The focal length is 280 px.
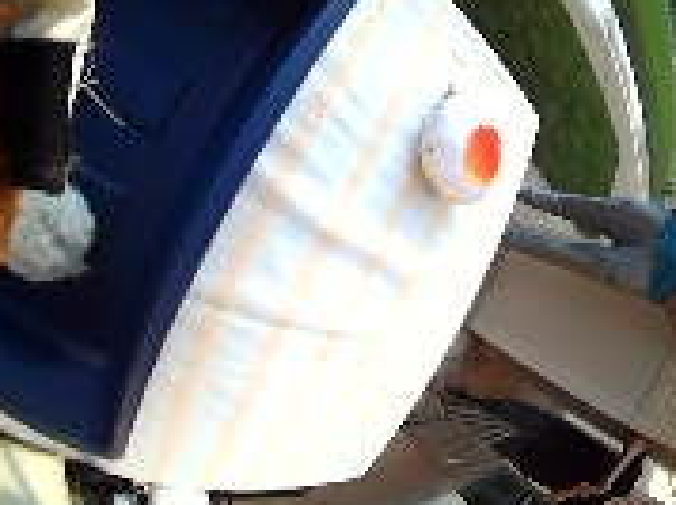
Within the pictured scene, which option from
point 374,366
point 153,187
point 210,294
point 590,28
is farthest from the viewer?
point 590,28

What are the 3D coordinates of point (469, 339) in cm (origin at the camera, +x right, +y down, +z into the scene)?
(87.7, 63.6, 188.5)

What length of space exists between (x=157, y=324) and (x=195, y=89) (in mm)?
158

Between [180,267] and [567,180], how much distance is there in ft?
8.918

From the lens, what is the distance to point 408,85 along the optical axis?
0.251 meters

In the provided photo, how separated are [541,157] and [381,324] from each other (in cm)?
197.1

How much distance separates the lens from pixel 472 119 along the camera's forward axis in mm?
232

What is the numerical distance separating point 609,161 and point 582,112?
1.193 metres

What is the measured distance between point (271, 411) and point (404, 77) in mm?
400

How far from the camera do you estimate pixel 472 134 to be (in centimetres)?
23.6

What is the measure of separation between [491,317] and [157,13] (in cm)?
199.2

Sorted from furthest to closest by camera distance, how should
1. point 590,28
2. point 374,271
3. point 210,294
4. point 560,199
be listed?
point 590,28, point 560,199, point 374,271, point 210,294

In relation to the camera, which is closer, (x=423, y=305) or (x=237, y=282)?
(x=237, y=282)

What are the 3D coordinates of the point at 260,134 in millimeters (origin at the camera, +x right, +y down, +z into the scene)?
(-38, -54, 125)

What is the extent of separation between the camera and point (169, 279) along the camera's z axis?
132mm

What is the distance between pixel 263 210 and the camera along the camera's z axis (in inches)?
9.35

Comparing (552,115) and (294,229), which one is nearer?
(294,229)

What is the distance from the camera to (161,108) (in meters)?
0.168

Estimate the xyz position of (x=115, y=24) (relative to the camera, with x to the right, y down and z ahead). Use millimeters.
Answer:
(-164, -145, 126)

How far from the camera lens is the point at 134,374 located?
140 mm

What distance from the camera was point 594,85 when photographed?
5.805ft

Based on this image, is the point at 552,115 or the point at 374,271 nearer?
the point at 374,271

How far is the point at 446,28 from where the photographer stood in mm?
243
